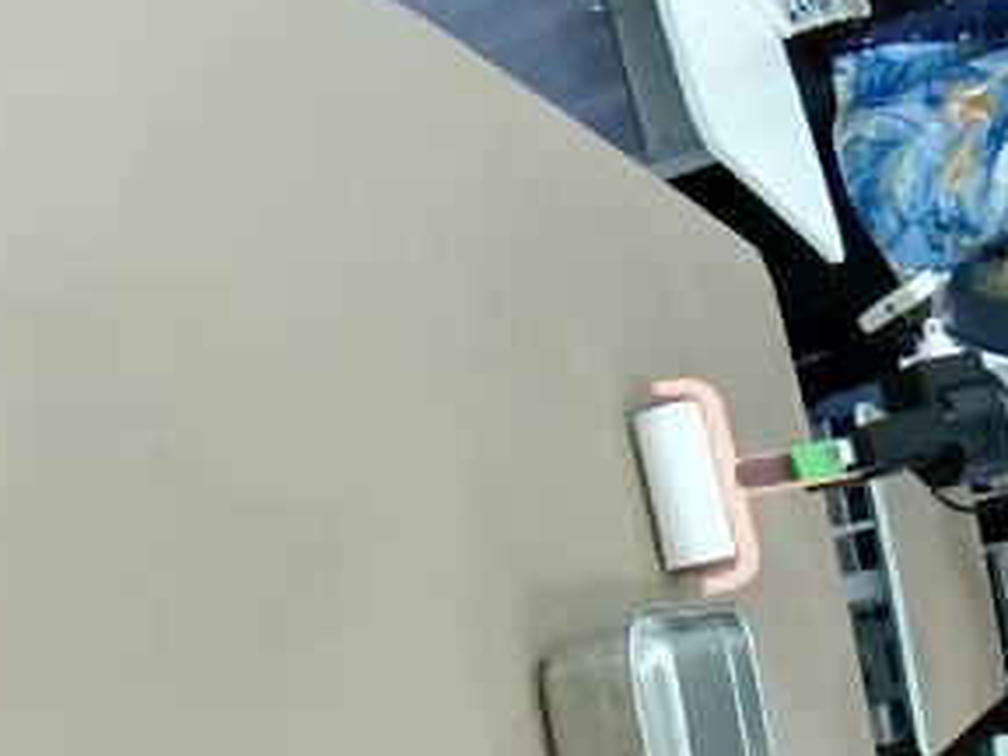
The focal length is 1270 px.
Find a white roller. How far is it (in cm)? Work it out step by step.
Pixel: (666, 435)
Endpoints: (665, 403), (702, 563)
Apparent size = sqrt((702 - 665)^2 + (563 - 403)^2) = 164 px
True size ≈ 10.1 cm
Depth = focal length * true size / apparent size = 1270 * 10.1 / 164 = 78.2 cm
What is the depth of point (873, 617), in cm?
203.2
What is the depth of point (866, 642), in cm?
202.0
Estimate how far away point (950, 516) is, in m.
2.42
